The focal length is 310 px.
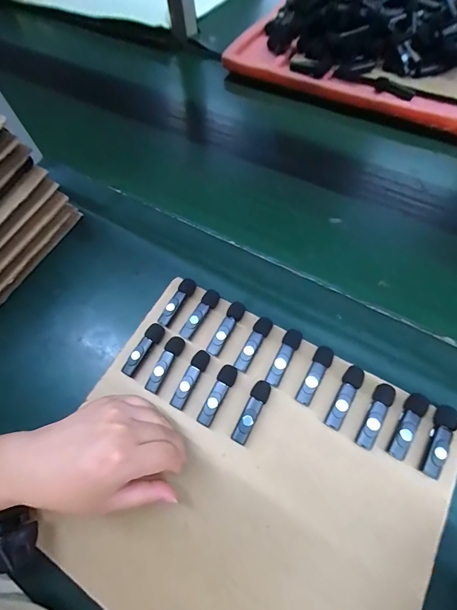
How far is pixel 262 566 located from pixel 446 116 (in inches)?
24.70

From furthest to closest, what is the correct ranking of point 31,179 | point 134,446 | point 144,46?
point 144,46, point 31,179, point 134,446

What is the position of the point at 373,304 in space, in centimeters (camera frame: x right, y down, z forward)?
(17.6, 0.0, 37.4)

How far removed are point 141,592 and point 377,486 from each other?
226 millimetres

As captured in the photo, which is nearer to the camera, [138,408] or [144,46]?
[138,408]

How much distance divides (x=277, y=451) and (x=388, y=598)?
0.14 m

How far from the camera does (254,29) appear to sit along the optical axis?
1.881 feet

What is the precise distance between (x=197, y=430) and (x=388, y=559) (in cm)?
19.7

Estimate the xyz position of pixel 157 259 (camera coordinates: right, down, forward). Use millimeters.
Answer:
(-98, -64, 428)

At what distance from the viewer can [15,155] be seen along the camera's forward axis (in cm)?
35.0

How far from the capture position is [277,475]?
0.29 meters

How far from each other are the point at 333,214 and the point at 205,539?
0.41 meters

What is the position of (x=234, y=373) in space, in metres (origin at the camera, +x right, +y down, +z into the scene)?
(0.006, 0.073, 0.330)

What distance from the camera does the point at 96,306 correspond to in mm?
406

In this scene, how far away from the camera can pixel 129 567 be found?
275 millimetres

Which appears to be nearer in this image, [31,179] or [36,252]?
[31,179]

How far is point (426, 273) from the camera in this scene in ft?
1.27

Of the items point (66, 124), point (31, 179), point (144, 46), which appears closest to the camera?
point (31, 179)

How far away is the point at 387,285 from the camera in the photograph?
38.3 centimetres

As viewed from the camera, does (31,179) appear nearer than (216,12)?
Yes

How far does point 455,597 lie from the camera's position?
0.25 meters

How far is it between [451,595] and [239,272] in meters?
0.36

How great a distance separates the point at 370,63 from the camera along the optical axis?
19.88 inches
